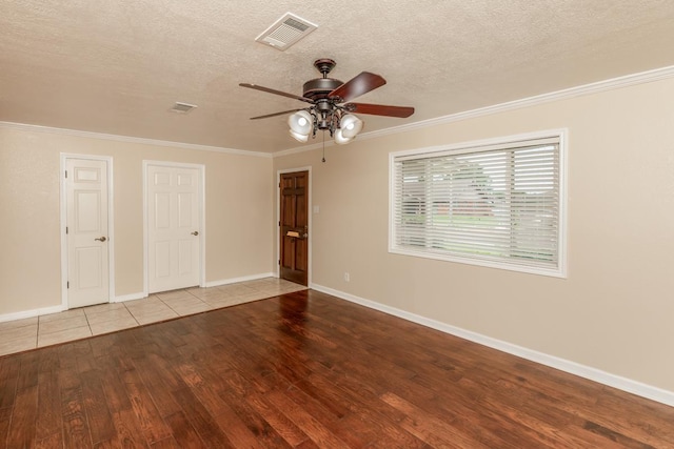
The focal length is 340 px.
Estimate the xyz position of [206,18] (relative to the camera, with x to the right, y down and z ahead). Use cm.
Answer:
(-71, -113, 184)

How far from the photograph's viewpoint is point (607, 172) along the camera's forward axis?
281cm

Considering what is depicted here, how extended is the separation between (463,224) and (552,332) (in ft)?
4.42

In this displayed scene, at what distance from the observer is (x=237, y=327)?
4020mm

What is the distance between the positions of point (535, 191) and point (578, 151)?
0.48m

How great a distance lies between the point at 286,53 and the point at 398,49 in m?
0.74

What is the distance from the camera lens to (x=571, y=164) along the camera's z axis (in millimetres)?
2979

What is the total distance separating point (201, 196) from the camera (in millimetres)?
5781

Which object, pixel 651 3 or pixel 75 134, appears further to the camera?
pixel 75 134

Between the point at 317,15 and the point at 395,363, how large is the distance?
2852 millimetres

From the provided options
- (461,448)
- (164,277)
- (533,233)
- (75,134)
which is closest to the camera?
(461,448)

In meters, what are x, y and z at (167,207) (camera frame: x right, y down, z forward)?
(-2.75, -0.27, 5.48)

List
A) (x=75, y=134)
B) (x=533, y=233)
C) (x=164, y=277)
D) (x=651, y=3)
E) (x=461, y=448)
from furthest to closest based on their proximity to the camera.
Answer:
(x=164, y=277) → (x=75, y=134) → (x=533, y=233) → (x=461, y=448) → (x=651, y=3)

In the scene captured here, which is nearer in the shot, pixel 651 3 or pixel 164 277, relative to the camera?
pixel 651 3

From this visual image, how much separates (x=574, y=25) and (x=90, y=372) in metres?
4.40

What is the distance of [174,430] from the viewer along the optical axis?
221cm

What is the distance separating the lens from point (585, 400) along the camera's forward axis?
257 cm

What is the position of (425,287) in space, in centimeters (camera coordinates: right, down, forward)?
(109, 77, 412)

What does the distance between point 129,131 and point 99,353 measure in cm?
290

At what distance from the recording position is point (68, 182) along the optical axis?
4.57 meters

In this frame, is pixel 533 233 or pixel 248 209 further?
pixel 248 209

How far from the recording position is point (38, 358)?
322 cm

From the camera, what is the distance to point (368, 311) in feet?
15.1
